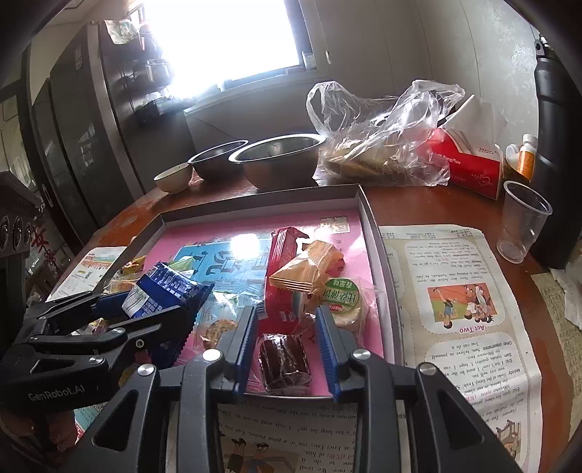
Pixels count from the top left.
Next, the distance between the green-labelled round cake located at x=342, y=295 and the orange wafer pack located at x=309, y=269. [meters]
0.028 meters.
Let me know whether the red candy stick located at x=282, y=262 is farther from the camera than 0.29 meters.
No.
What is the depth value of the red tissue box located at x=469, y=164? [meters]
0.243 meters.
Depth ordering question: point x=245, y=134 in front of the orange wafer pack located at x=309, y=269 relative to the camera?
No.
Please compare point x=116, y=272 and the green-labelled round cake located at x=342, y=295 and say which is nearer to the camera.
The green-labelled round cake located at x=342, y=295.
